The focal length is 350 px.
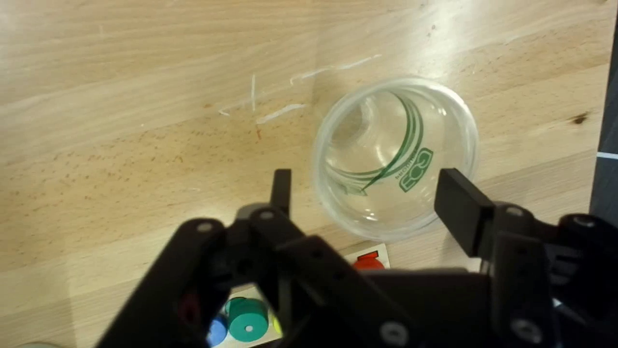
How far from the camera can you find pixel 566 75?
1.029 feet

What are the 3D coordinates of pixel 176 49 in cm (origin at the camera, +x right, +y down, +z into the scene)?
(-9.6, -9.1, 25.6)

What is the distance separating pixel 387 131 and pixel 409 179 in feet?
0.146

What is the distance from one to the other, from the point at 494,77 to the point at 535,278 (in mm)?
268

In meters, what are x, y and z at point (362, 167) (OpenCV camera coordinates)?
(0.046, -0.007, 0.307)

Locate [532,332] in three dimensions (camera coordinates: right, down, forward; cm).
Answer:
(4.3, 3.0, 6.8)

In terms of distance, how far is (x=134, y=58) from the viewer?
25.4 centimetres

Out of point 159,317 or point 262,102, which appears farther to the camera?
point 262,102

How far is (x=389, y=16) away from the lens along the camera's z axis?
0.272 m

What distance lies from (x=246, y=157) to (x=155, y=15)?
120 millimetres

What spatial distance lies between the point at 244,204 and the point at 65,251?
0.151 m

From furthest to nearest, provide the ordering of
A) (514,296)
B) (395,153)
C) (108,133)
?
(395,153) → (108,133) → (514,296)

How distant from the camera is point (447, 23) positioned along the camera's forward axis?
0.281m

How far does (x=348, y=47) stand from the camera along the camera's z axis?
27.5 cm

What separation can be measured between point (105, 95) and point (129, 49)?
3.8 cm

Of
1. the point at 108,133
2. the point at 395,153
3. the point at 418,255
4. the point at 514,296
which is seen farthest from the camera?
the point at 418,255

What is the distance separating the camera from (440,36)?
0.929ft

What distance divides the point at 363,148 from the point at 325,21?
105mm

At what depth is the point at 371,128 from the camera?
29.7 cm

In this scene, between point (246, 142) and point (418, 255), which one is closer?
point (246, 142)

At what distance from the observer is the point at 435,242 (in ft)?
1.164

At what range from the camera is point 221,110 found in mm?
275

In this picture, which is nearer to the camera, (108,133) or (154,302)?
(154,302)
